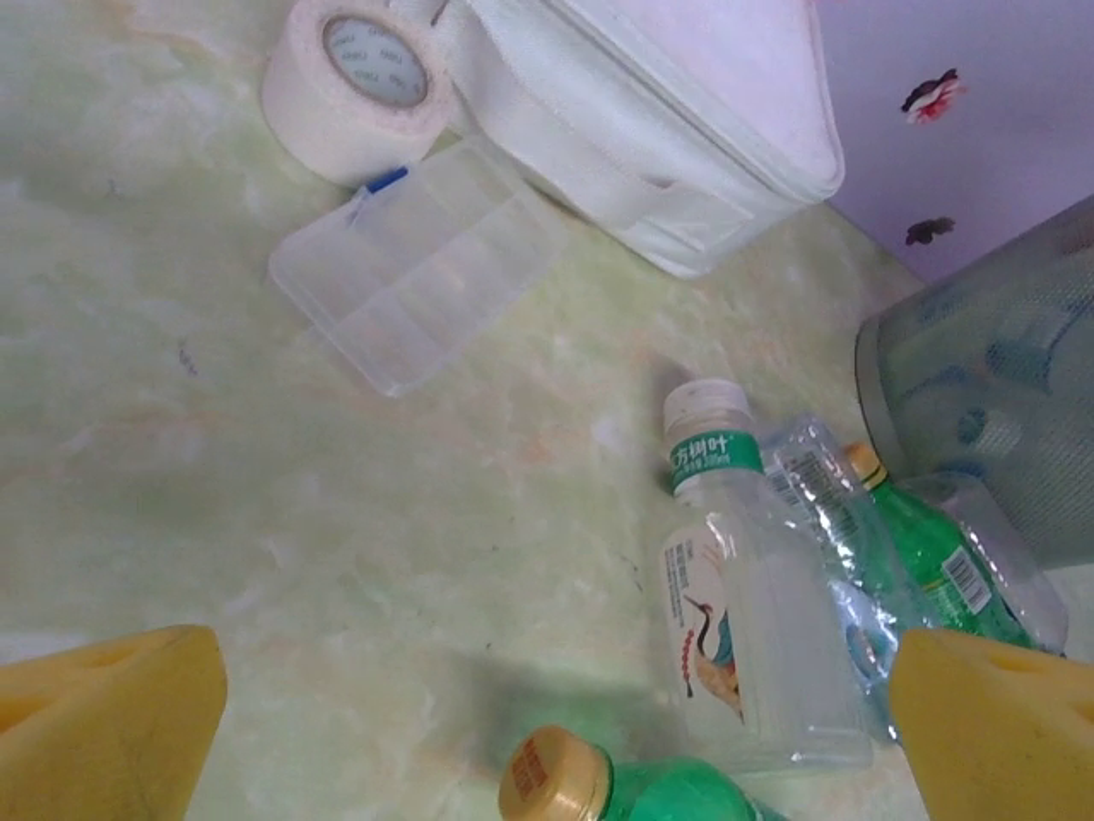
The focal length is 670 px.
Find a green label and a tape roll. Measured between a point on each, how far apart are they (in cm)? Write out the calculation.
Green label: pixel (720, 448), depth ≈ 28.8 cm
Tape roll: pixel (359, 98), depth ≈ 24.1 cm
Difference in the image plane ≈ 19.2 cm
Depth difference = 28.8 - 24.1 = 4.7 cm
Straight-line distance = √(difference in the image plane² + depth difference²) = √(19.2² + 4.7²) = 19.8 cm
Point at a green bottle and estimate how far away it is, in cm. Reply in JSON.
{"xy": [951, 573], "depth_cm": 33.3}
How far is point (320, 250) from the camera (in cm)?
23.0
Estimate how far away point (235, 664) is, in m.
0.18
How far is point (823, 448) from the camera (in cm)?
31.6
